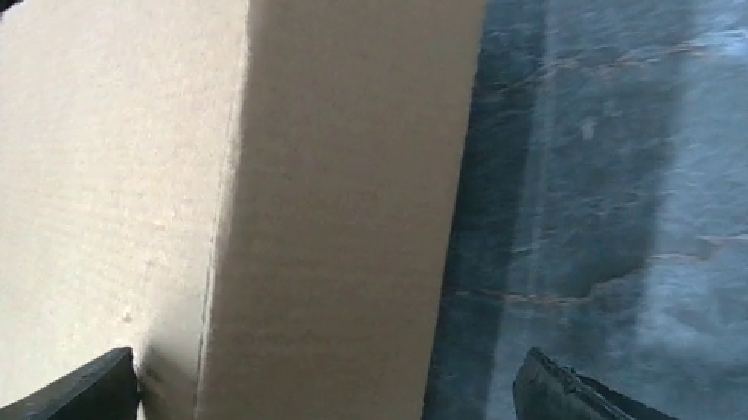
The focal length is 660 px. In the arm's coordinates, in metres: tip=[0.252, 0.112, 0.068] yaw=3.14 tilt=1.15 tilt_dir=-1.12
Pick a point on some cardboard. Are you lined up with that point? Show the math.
Cardboard: at (233, 63)
Where the gripper would land if lowered straight down: (324, 360)
Error right in the image ≈ 0.013 m (measured parallel to the ground, though from here the point appears left of the landing spot)
Error up in the image ≈ 0.055 m
Image right, in the arm's axes = (cos(yaw), sin(yaw)) = (cos(3.14), sin(3.14)) = (-1.000, 0.002)
Image up, in the arm's axes = (-sin(yaw), cos(yaw)) = (-0.002, -1.000)
Move = error right × image right + error up × image up = 0.013 × (-1.000, 0.002) + 0.055 × (-0.002, -1.000) = (-0.013, -0.055) m
Target = tip + move = (0.252, 0.112) + (-0.013, -0.055) = (0.239, 0.057) m
Distance to move = √((-0.013)² + (-0.055)²) = 0.057 m
Lined up (within 0.02 m)? 0.057 ≥ 0.02, so no
